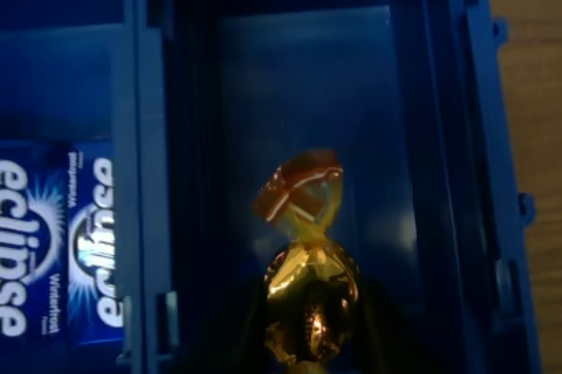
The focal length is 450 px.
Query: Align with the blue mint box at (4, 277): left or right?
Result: Left.
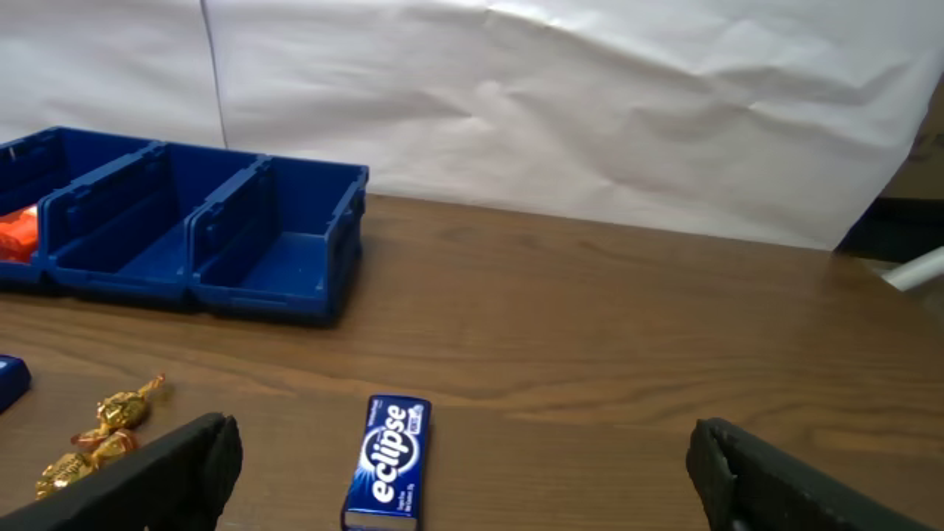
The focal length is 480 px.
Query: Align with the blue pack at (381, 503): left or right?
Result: Left.
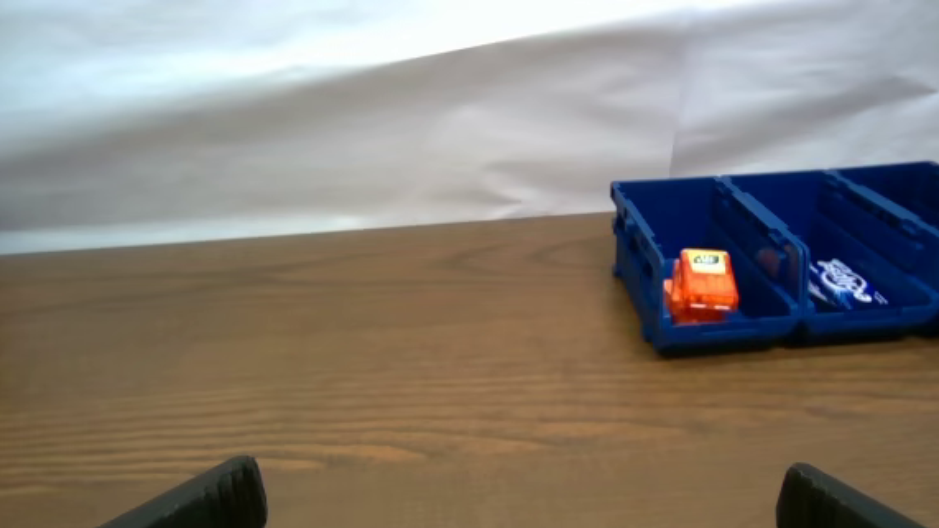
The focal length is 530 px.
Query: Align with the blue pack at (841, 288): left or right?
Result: Right.
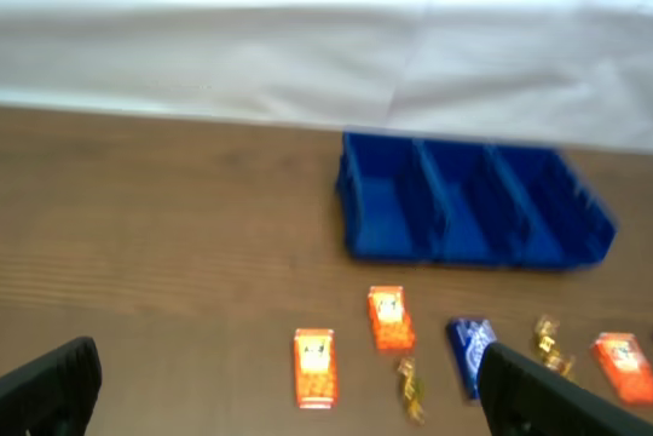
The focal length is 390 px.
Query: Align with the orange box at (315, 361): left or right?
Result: Right.
